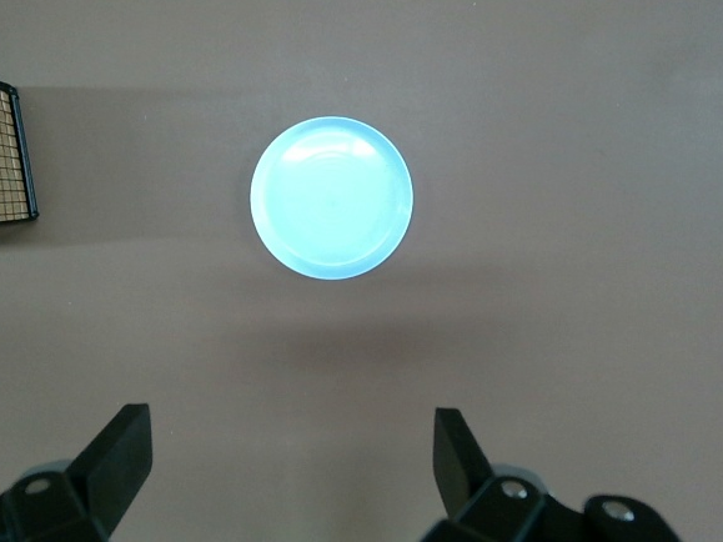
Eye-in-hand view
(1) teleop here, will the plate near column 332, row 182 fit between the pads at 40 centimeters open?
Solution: Yes
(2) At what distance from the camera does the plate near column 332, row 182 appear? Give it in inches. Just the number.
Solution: 22.1
